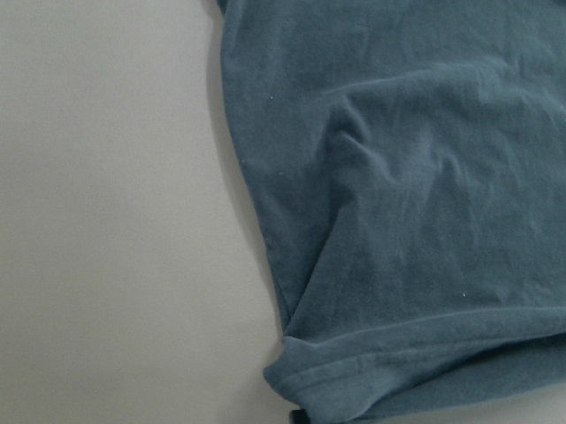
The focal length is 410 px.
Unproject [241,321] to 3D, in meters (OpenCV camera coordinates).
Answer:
(-0.019, 0.048, 0.183)

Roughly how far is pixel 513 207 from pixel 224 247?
15.9cm

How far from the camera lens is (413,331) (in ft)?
0.620

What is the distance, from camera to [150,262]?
0.180m

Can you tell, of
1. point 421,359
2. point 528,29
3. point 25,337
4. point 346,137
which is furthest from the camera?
point 528,29

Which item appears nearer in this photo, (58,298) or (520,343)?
(58,298)

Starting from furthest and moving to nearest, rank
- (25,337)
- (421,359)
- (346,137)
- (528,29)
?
(528,29) > (346,137) > (421,359) > (25,337)

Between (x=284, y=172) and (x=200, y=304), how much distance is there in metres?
0.073

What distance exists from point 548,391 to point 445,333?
7.3 cm

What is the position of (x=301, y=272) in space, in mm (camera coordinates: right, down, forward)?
(8, 27, 192)

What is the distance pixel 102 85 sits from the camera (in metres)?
0.192

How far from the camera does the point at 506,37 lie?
24.8 centimetres

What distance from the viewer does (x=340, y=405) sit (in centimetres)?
16.7

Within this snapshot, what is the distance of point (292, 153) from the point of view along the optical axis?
0.666 ft

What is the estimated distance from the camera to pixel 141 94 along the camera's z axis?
195 millimetres

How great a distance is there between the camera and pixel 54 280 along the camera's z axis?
0.170m

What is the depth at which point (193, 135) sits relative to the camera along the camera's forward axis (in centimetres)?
19.7

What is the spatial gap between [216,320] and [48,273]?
0.072m

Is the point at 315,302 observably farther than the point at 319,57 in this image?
No

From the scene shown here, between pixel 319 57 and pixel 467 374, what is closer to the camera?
pixel 467 374

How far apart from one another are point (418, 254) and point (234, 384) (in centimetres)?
10.7

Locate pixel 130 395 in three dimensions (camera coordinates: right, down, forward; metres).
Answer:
(-0.062, 0.074, 0.167)

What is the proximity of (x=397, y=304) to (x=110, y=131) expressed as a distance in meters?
0.156
